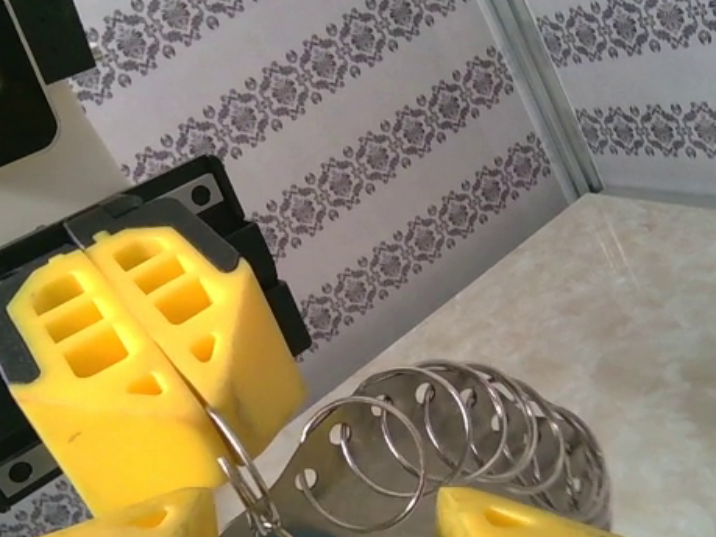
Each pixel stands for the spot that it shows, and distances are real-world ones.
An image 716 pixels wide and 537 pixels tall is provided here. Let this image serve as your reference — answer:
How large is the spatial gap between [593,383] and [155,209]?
51.3cm

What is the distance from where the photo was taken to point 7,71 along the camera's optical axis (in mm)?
132

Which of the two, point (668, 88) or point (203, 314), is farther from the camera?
point (668, 88)

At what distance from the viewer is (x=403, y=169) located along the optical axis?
824mm

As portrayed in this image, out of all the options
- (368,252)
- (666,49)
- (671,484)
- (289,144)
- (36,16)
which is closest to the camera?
(36,16)

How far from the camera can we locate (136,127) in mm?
691

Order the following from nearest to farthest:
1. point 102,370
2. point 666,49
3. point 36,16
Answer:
1. point 102,370
2. point 36,16
3. point 666,49

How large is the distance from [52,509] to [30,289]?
75.1cm

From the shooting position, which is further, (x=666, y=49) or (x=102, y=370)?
(x=666, y=49)

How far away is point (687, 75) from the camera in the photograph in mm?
669

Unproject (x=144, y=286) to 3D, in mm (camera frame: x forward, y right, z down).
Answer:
(126, -45, 4)

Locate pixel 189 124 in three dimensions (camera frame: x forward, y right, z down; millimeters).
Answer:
(712, -198, -169)

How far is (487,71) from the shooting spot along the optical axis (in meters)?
0.838

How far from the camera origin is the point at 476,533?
74 mm

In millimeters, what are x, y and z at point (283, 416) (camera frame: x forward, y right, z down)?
(116, -14, 28)

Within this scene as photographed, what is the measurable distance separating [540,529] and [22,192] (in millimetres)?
138

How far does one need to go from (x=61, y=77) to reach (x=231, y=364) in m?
0.093

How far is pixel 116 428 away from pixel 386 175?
0.735 meters

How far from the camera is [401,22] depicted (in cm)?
78.1

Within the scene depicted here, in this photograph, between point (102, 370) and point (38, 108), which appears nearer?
point (102, 370)

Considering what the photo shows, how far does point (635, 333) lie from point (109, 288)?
1.868 feet

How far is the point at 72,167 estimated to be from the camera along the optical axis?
0.509 ft

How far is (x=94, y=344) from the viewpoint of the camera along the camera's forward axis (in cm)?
11.3
